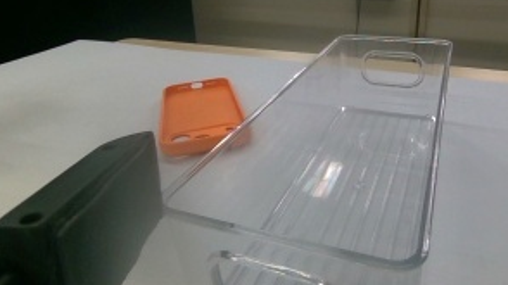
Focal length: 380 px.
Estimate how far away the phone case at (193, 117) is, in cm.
35.7
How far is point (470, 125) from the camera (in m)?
0.334
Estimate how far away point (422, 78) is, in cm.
33.9
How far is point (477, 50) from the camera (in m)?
1.441
